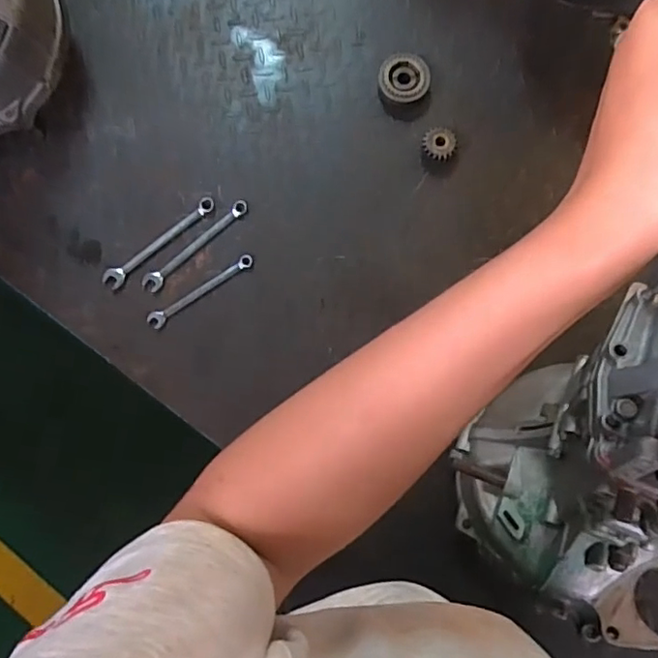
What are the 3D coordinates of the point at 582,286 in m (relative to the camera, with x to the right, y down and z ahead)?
(0.097, -0.016, 0.218)

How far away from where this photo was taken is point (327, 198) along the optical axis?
772 millimetres

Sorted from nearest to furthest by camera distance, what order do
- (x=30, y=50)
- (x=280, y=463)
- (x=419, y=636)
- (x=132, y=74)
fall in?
(x=280, y=463) → (x=419, y=636) → (x=30, y=50) → (x=132, y=74)

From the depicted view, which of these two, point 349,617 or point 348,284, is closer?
point 349,617

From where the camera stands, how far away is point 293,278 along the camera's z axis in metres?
0.755

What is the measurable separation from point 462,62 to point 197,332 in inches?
20.47

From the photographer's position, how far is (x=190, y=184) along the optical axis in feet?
2.517

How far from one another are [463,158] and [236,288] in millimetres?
351

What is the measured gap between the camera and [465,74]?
788mm

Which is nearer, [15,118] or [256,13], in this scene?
[15,118]

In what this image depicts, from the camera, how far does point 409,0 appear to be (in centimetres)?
81.3

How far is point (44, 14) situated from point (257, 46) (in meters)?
0.270

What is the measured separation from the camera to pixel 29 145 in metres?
0.766

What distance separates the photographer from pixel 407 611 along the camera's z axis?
0.365 metres

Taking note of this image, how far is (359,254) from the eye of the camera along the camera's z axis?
0.767 metres

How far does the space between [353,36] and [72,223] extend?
1.539 ft

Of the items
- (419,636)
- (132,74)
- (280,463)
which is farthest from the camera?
(132,74)

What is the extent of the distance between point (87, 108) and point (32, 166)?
0.109 metres

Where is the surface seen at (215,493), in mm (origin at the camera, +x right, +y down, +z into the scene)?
(-55, 80, 276)

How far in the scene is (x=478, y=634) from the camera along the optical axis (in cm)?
36.1

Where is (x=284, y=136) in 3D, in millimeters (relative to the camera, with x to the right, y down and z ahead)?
(-62, -265, 784)

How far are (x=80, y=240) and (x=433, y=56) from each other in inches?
21.49

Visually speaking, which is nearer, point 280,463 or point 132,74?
point 280,463
